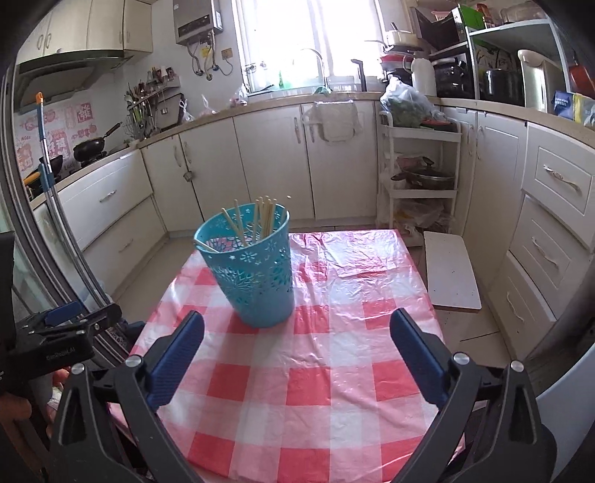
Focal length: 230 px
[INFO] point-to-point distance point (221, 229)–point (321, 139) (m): 0.93
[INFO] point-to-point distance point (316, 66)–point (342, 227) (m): 1.22
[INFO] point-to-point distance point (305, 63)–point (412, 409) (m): 1.89
